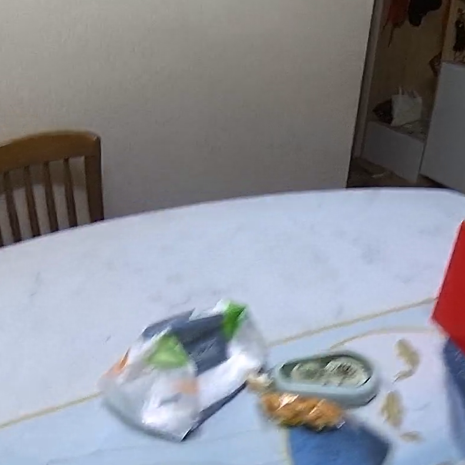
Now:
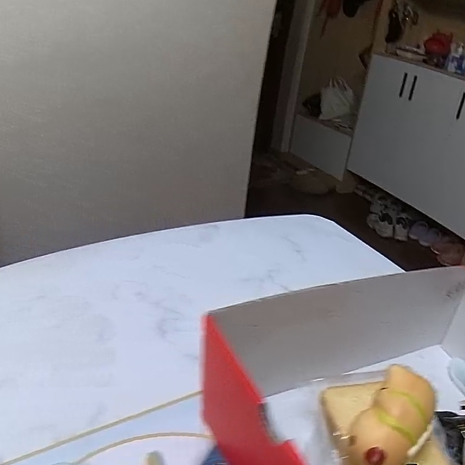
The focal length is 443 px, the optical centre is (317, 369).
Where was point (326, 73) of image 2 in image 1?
[395, 81]
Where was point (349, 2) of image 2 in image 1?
[413, 12]
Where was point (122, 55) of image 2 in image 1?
[239, 48]
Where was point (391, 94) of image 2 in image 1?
[462, 100]
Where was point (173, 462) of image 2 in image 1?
[421, 347]
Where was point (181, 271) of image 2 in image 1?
[365, 220]
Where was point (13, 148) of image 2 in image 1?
[132, 126]
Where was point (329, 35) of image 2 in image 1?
[397, 44]
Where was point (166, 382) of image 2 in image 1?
[391, 294]
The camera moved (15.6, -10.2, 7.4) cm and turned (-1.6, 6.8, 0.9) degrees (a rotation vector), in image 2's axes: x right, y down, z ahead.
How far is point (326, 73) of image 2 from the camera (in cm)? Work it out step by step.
Same point in image 1: (395, 81)
Lens distortion: too large to triangulate
Depth ≈ 248.7 cm
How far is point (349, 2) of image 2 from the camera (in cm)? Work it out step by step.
Same point in image 1: (413, 12)
Lens distortion: too large to triangulate
Depth ≈ 216.3 cm
